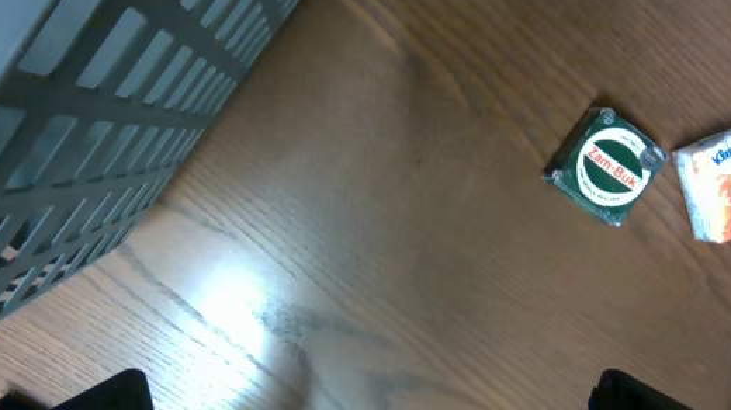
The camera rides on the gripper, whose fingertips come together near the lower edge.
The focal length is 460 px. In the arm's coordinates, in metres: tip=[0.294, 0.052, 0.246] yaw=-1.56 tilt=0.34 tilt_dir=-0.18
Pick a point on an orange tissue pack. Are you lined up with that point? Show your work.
Orange tissue pack: at (721, 164)
Spot straight below the gripper: (343, 239)
Gap right in the picture: about 0.268 m
Gap up in the picture: about 0.060 m
Picture right, in the arm's axes = (cos(yaw), sin(yaw)) = (cos(-1.56), sin(-1.56)) = (0.011, -1.000)
Picture up, in the arm's axes = (-sin(yaw), cos(yaw)) = (1.000, 0.011)
Move = gap right * picture right + gap up * picture up = 0.268 * (0.011, -1.000) + 0.060 * (1.000, 0.011) = (0.063, -0.267) m
Target = tip + move = (0.294, 0.052) + (0.063, -0.267) = (0.357, -0.215) m
Distance to move = sqrt(0.063^2 + (-0.267)^2) = 0.274 m
Lined up (within 0.02 m)? 0.274 >= 0.02, so no
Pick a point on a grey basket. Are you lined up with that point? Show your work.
Grey basket: at (41, 181)
Spot straight below the gripper: (343, 239)
Gap right in the picture: about -0.104 m
Gap up in the picture: about 0.044 m
Picture right, in the arm's axes = (cos(yaw), sin(yaw)) = (cos(-1.56), sin(-1.56)) = (0.011, -1.000)
Picture up, in the arm's axes = (-sin(yaw), cos(yaw)) = (1.000, 0.011)
Move = gap right * picture right + gap up * picture up = -0.104 * (0.011, -1.000) + 0.044 * (1.000, 0.011) = (0.043, 0.104) m
Target = tip + move = (0.294, 0.052) + (0.043, 0.104) = (0.337, 0.156) m
Distance to move = sqrt(0.043^2 + 0.104^2) = 0.113 m
Lined up (within 0.02 m)? 0.113 >= 0.02, so no
